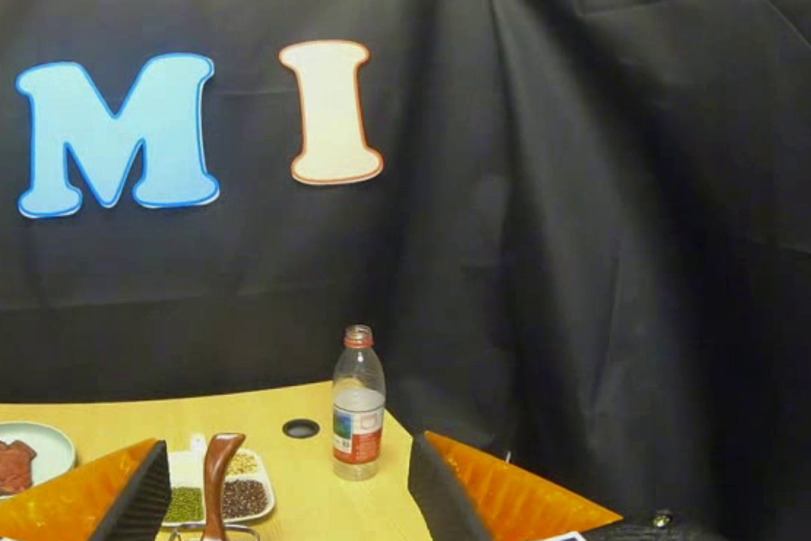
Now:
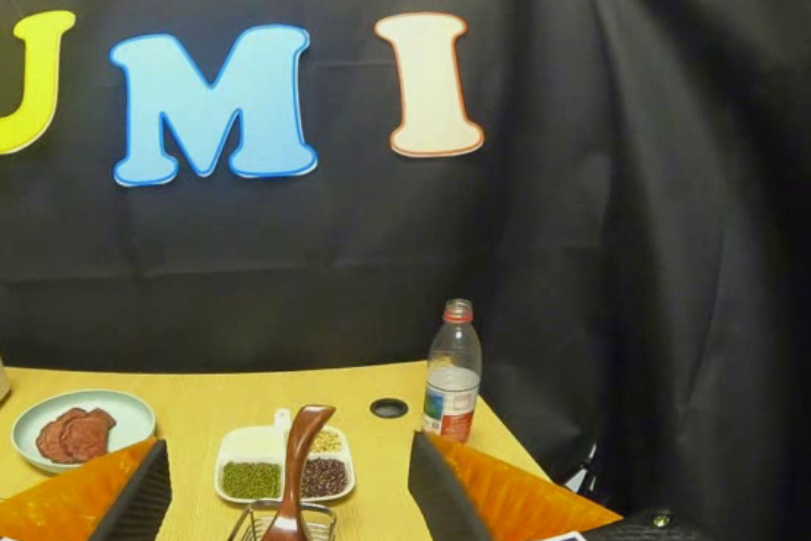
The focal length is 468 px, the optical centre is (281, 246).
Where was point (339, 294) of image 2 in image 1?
[243, 319]
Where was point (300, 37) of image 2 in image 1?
[205, 65]
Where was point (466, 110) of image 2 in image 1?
[366, 137]
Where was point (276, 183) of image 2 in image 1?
[179, 213]
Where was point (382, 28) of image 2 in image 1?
[286, 56]
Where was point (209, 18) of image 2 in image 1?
[116, 45]
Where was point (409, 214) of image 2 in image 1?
[311, 240]
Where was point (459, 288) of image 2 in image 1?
[361, 311]
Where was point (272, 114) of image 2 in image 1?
[175, 144]
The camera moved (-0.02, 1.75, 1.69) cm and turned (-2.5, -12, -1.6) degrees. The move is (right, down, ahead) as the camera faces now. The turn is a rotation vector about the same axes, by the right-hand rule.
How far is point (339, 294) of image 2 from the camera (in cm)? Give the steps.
In image 1: (243, 319)
Lens distortion: too large to triangulate
Estimated depth ≈ 84.5 cm
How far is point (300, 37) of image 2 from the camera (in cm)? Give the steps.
In image 1: (205, 65)
Lens distortion: too large to triangulate
Estimated depth ≈ 78.5 cm
